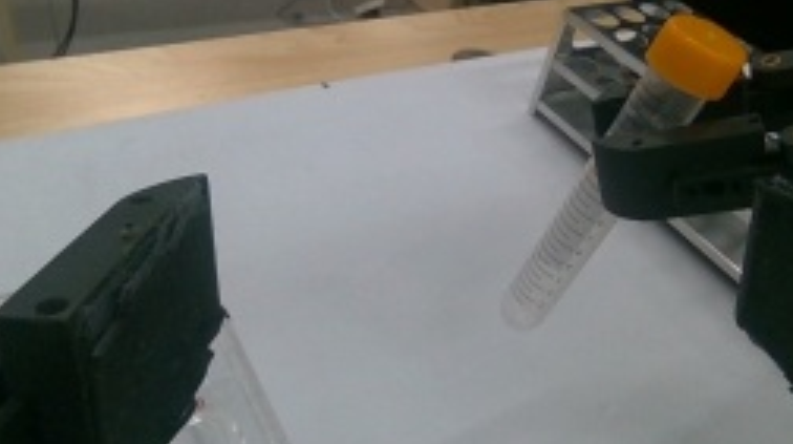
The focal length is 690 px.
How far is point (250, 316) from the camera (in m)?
0.279
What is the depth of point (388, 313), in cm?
29.4
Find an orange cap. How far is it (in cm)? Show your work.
Location: (700, 55)
Edges: (659, 31), (732, 80)
Apparent size = √((732 − 659)² + (80 − 31)²) = 88 px
Actual size ≈ 2.0 cm
Depth = focal length × actual size / apparent size = 690 × 2.0 / 88 = 15.7 cm
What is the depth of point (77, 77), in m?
0.413
